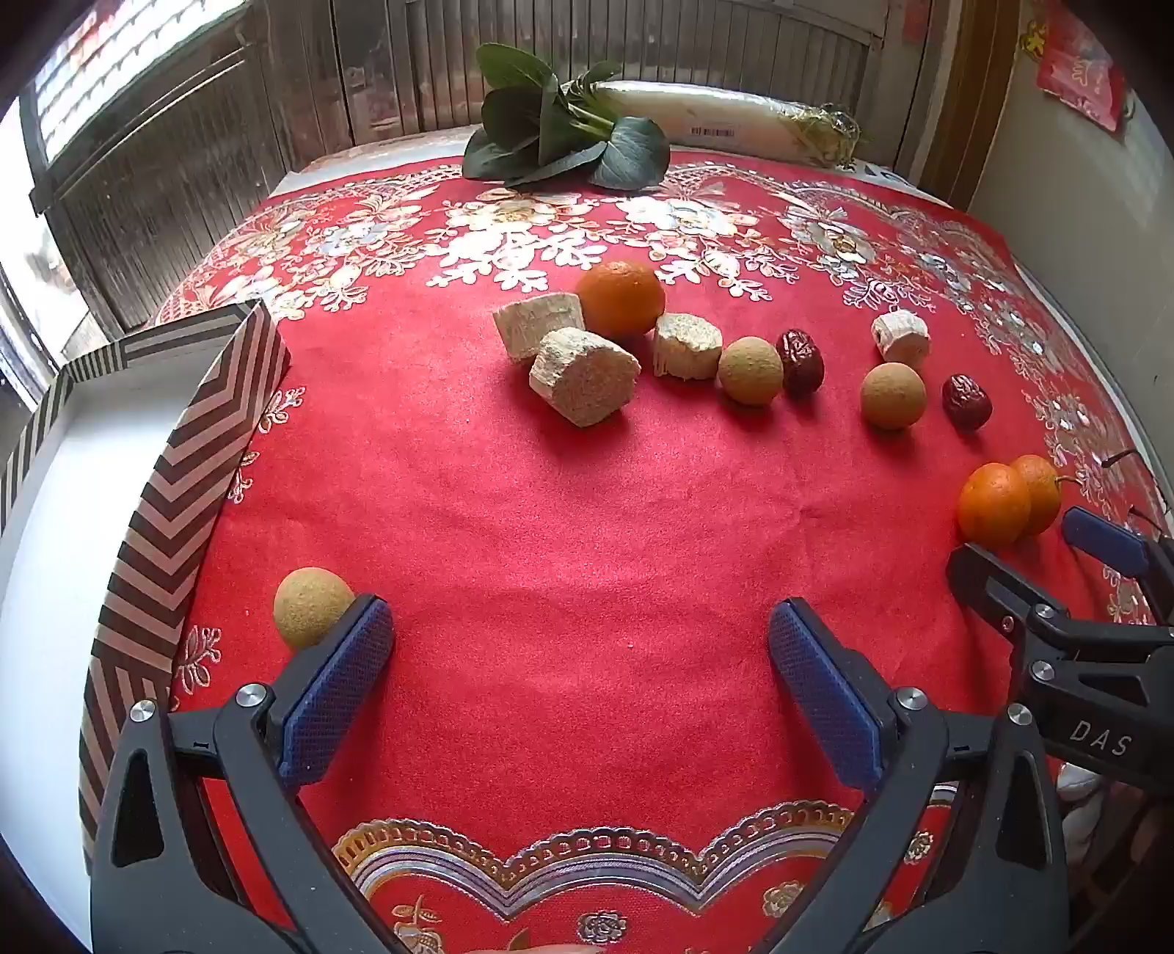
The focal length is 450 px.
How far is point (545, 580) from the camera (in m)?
0.12
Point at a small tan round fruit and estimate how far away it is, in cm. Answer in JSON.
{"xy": [312, 601], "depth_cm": 9.4}
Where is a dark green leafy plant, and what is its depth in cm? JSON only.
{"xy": [523, 147], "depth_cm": 26.3}
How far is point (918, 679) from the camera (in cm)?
9.8
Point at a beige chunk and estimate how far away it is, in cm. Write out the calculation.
Pixel: (585, 376)
Endpoints: (560, 413), (605, 338)
Size in pixels = √((605 - 560)² + (413 - 338)²) = 87 px
True size ≈ 2.6 cm
Distance from the camera = focal length × true size / size in pixels = 450 × 2.6 / 87 = 13.4 cm
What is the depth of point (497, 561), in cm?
12.2
